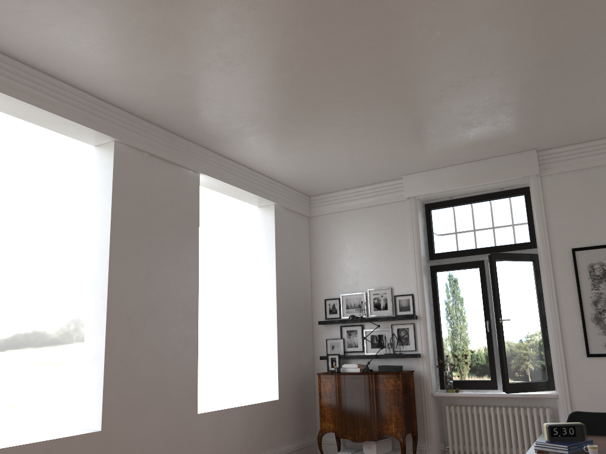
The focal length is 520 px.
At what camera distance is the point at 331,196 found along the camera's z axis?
27.6 feet

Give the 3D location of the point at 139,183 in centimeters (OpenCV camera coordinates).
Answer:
(-171, -58, 550)

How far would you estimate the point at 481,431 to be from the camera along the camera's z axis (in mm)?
6846

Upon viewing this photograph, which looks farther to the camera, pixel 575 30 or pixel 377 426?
pixel 377 426

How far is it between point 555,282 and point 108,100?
5619 millimetres

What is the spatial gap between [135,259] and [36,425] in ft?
43.2

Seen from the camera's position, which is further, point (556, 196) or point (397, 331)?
point (397, 331)

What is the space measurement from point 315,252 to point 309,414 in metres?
2.49

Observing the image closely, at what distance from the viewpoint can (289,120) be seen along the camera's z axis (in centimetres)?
576

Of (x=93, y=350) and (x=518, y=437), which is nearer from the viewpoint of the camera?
(x=93, y=350)

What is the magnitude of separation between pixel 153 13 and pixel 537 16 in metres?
2.93

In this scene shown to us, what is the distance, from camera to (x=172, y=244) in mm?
5796

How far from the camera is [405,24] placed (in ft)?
13.5

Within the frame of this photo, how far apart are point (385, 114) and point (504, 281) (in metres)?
2.74

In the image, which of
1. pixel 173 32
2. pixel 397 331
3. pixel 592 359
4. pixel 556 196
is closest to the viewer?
pixel 173 32

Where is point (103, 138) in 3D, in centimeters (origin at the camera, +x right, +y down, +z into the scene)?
(-199, -100, 523)

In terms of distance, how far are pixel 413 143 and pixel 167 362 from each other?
3.87 metres

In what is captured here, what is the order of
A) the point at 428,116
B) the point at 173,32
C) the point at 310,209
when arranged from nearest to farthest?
1. the point at 173,32
2. the point at 428,116
3. the point at 310,209

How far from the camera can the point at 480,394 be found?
6.78 metres

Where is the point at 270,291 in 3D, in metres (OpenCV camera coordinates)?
(-0.47, 0.76, 7.53)

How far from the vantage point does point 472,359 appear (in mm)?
7207

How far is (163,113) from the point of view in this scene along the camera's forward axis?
18.0 feet

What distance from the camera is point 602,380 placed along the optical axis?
616 centimetres
